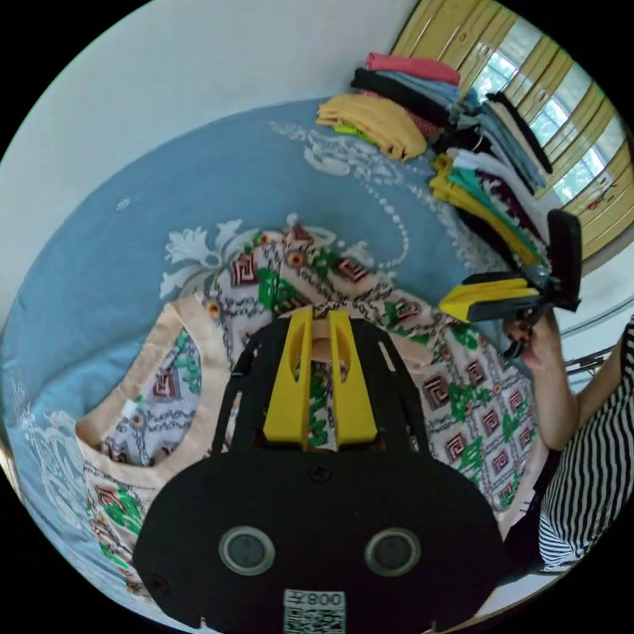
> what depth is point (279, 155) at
282 millimetres
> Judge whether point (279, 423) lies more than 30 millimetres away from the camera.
Yes
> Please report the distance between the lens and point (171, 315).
150 millimetres
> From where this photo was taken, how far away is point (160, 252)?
181 millimetres
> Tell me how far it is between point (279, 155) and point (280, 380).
368 millimetres
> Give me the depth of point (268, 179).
254 millimetres
